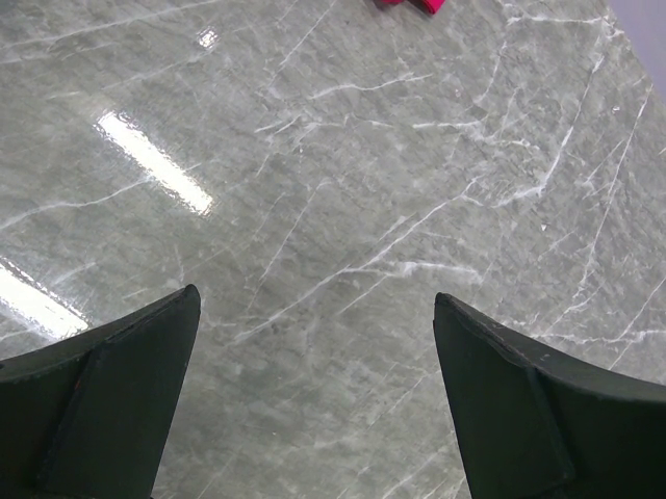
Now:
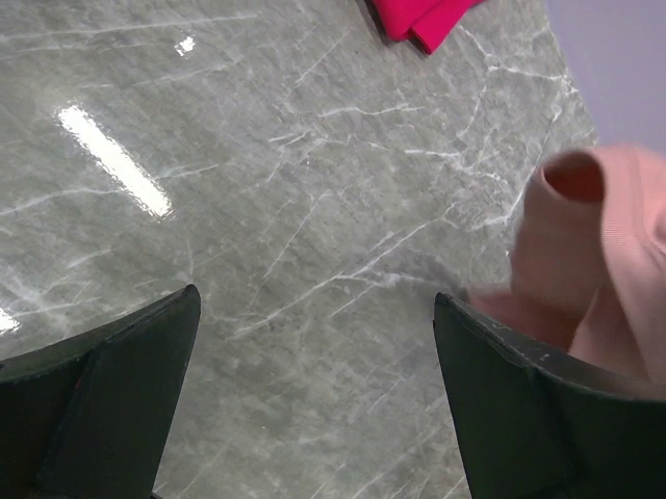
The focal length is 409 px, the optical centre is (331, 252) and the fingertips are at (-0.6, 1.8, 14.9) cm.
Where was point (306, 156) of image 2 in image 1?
[298, 144]
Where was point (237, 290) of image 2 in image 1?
[233, 293]
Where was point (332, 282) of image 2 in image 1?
[338, 276]
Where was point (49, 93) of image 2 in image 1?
[15, 108]
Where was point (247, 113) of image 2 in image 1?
[228, 105]
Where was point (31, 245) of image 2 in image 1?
[14, 266]
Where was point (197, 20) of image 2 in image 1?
[164, 10]
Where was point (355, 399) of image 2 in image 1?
[374, 399]
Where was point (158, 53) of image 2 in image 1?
[125, 52]
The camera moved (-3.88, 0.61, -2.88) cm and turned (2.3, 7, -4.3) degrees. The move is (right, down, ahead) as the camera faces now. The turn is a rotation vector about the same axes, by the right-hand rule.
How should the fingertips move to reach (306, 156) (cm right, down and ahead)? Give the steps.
Same point in image 1: (298, 144)
Lens distortion: small
With the camera's turn undone = (298, 144) rotated by (-2.3, -7, 4.3) degrees = (255, 156)
Shift in x = 255 - 306 = -51 px
Pixels from centre = 255 - 331 = -76 px
Depth = (focal length * move right - pixels from centre * move ahead) / shift = (409 * (-3.88) - (-76) * (-2.88)) / (-51) = (-1586.92 - 218.88) / (-51) = -1805.8 / (-51) = 35.4 cm
Right of the camera = (x - centre x) * depth / focal length = (306 - 331) * 35.4 / 409 = -2.2 cm
Down from the camera = (y - centre y) * depth / focal length = (156 - 252) * 35.4 / 409 = -8.3 cm
Offset = (right, down, depth) - fingertips = (-2.2, -8.3, 35.4) - (-0.6, 1.8, 14.9) = (-1.6, -10.1, 20.5) cm
Would the fingertips close on that exact spot? no
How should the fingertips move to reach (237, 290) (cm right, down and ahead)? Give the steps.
Same point in image 1: (233, 293)
Lens distortion: small
With the camera's turn undone = (233, 293) rotated by (-2.3, -7, 4.3) degrees = (174, 302)
Shift in x = 174 - 237 = -63 px
Pixels from centre = 174 - 331 = -157 px
Depth = (focal length * move right - pixels from centre * move ahead) / shift = (409 * (-3.88) - (-157) * (-2.88)) / (-63) = (-1586.92 - 452.16) / (-63) = -2039.08 / (-63) = 32.4 cm
Right of the camera = (x - centre x) * depth / focal length = (237 - 331) * 32.4 / 409 = -7.4 cm
Down from the camera = (y - centre y) * depth / focal length = (290 - 252) * 32.4 / 409 = 3.0 cm
Offset = (right, down, depth) - fingertips = (-7.4, 3.0, 32.4) - (-0.6, 1.8, 14.9) = (-6.8, 1.2, 17.5) cm
Would the fingertips close on that exact spot? no
